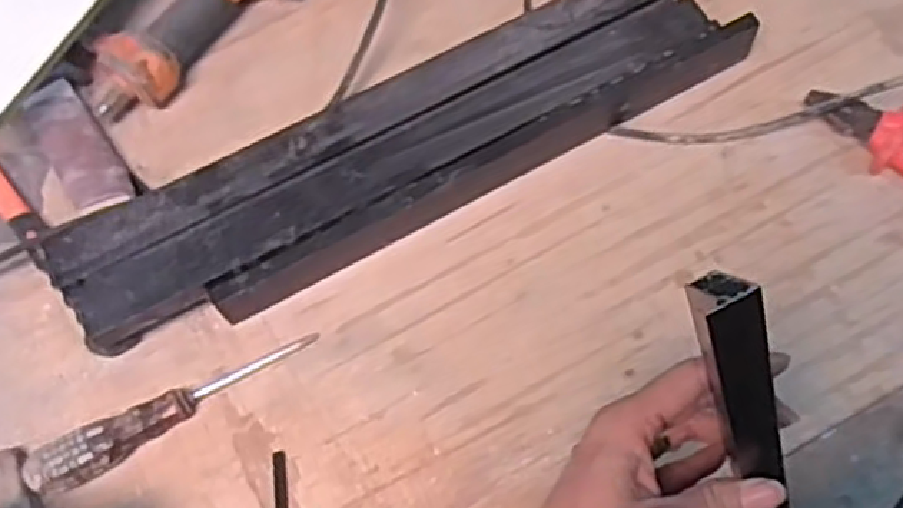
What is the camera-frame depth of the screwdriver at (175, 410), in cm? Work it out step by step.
Edge pixels: (22, 479), (314, 343)
True size across the view ≈ 23.3 cm
Size in the image = √((314 - 22)² + (479 - 343)²) = 322 px
Focal length ≈ 910 px
Depth = focal length · true size / size in the image = 910 · 23.3 / 322 = 65.8 cm
